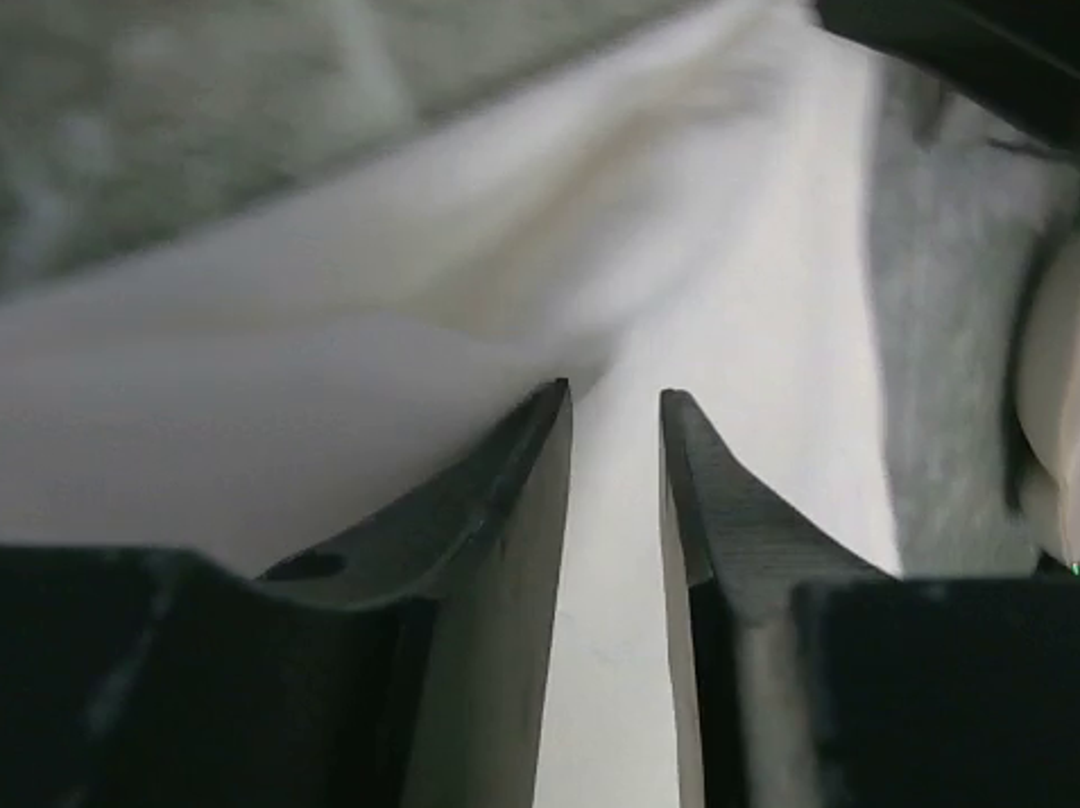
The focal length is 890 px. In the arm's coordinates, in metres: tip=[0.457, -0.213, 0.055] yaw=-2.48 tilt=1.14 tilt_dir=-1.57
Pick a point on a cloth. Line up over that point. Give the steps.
Cloth: at (637, 227)
Going straight down, the gripper lands at: (460, 379)
Gap right in the picture ≈ 0.050 m
Gap up in the picture ≈ 0.030 m
Picture right, in the arm's axes = (cos(yaw), sin(yaw)) = (cos(-2.48), sin(-2.48)) = (-0.789, -0.614)
Picture up, in the arm's axes = (-sin(yaw), cos(yaw)) = (0.614, -0.789)
Move = gap right * picture right + gap up * picture up = 0.050 * (-0.789, -0.614) + 0.030 * (0.614, -0.789) = (-0.021, -0.054) m
Goal = tip + move = (0.457, -0.213) + (-0.021, -0.054) = (0.436, -0.267) m
Length of the move = sqrt((-0.021)^2 + (-0.054)^2) = 0.058 m
Already lined up (within 0.02 m)? 0.058 >= 0.02, so no
